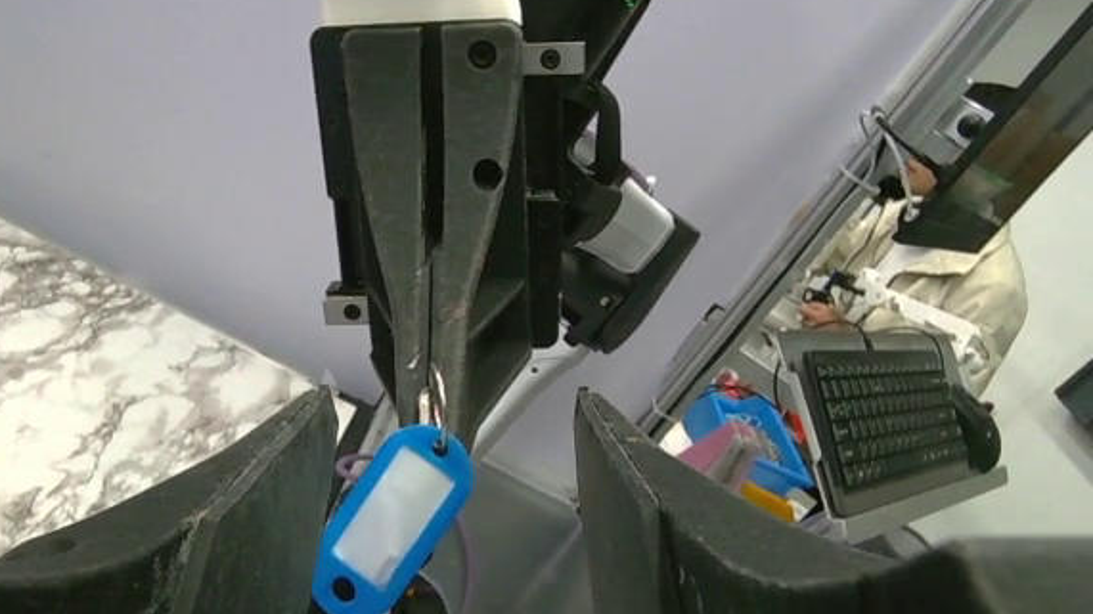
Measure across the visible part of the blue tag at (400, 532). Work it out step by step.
Physical span ≈ 2.2 cm
Endpoints: (347, 496), (430, 552)
Span in pixels = √((430 − 347)² + (552 − 496)²) = 100 px
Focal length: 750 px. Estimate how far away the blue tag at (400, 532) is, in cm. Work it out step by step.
Distance from the camera = focal length × physical span ÷ span in pixels = 750 × 2.2 ÷ 100 = 16.5 cm
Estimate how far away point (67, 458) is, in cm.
67.0
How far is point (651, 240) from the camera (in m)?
0.546
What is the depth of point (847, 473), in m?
0.650
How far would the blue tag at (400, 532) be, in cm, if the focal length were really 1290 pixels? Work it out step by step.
Distance from the camera = focal length × physical span ÷ span in pixels = 1290 × 2.2 ÷ 100 = 28.4 cm
